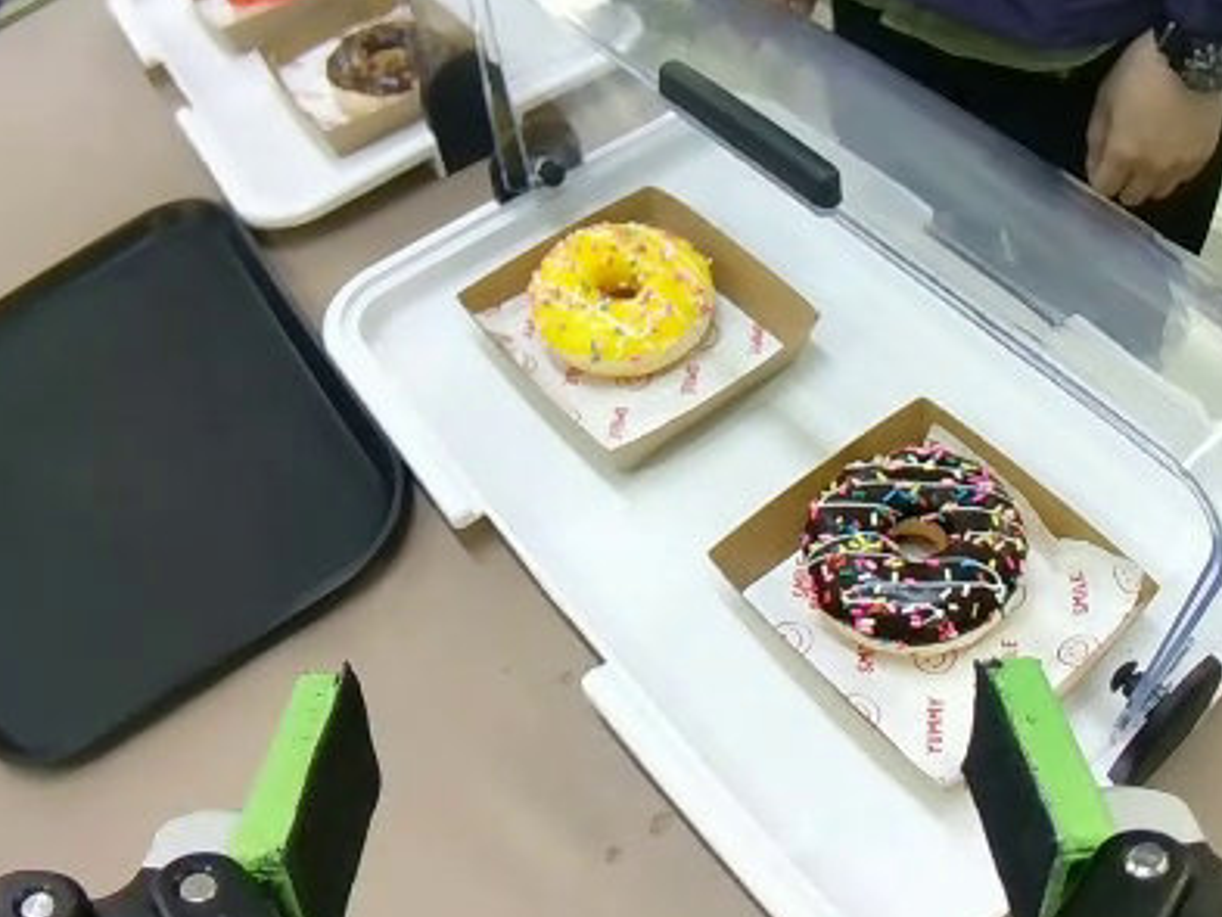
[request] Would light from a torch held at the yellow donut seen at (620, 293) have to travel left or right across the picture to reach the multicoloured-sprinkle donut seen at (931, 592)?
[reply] right
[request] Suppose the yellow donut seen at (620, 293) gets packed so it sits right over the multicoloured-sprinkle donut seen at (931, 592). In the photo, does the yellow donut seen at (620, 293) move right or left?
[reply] right
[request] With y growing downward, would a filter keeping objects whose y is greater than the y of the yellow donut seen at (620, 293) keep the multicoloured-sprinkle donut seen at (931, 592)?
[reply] yes
